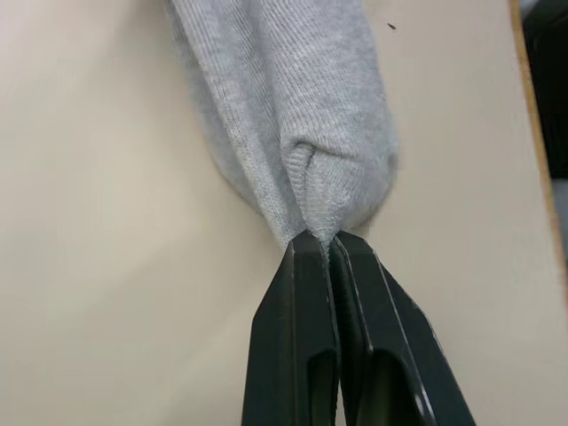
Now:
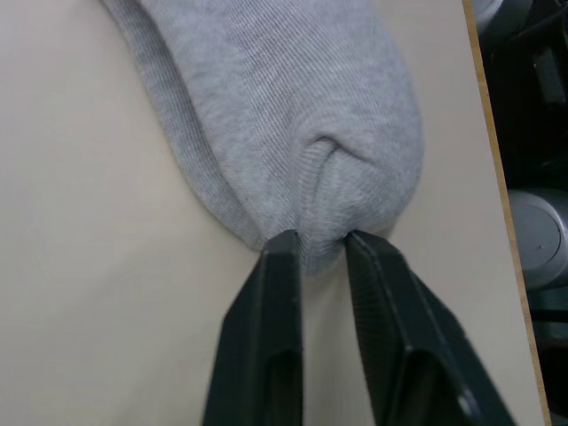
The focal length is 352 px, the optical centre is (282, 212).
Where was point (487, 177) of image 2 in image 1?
[532, 146]
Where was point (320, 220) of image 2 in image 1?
moved
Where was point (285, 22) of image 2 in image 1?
out of view
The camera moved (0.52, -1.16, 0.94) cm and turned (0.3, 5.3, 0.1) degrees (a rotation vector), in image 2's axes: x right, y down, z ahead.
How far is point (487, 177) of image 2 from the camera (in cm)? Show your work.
Match in image 1: (532, 146)
Lens distortion: small
With the camera's turn undone = (532, 146) rotated by (-0.3, -5.3, -0.1) degrees = (486, 151)
Parallax in y = 151 - 177 = -26 px
Pixels from centre = 151 - 212 = -61 px
Depth = (focal length * move down - pixels from centre * move ahead) / parallax = (352 * (-1.16) - (-61) * 0.94) / (-26) = (-408.32 - (-57.34)) / (-26) = -350.98 / (-26) = 13.5 cm
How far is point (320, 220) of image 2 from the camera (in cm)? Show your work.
Match in image 1: it moved, so can't triangulate
Depth: about 9.1 cm
